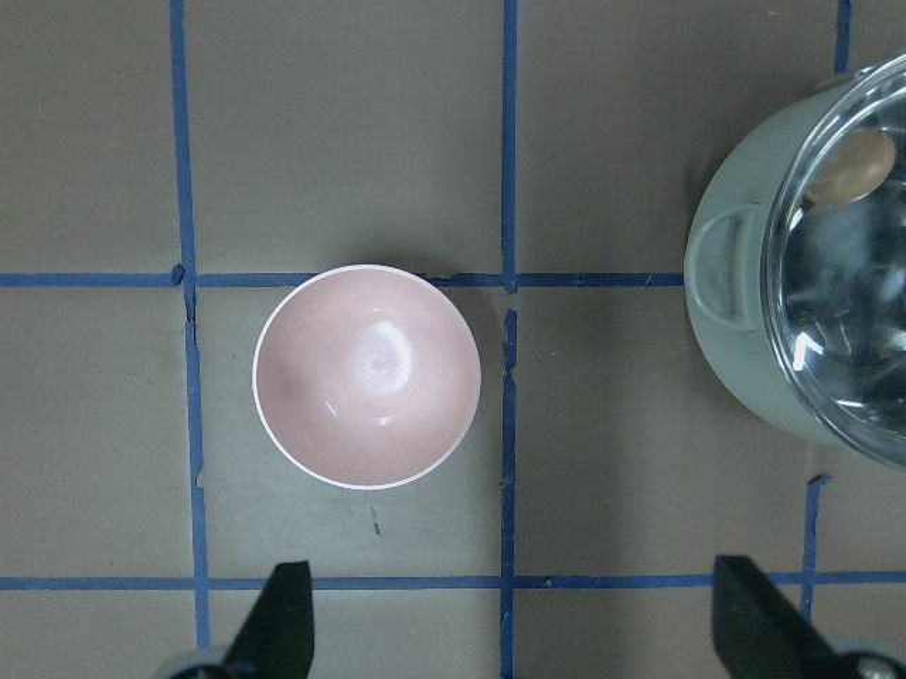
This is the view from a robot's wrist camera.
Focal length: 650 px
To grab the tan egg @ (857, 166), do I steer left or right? Right
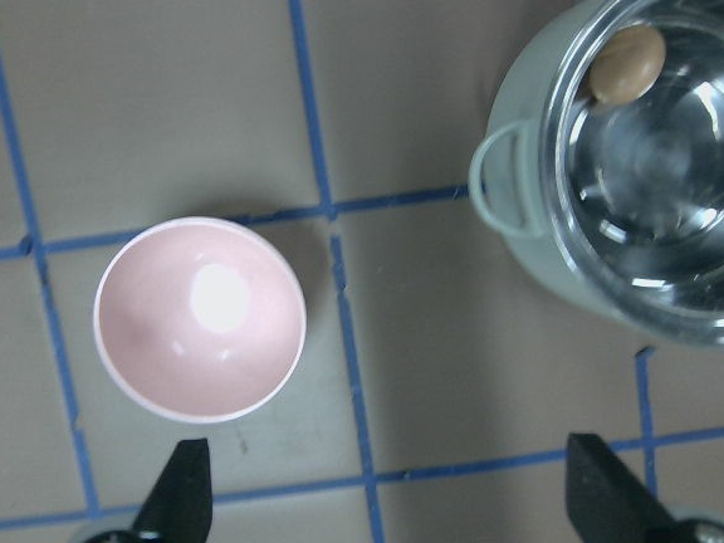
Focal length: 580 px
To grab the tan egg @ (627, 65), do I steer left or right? Right
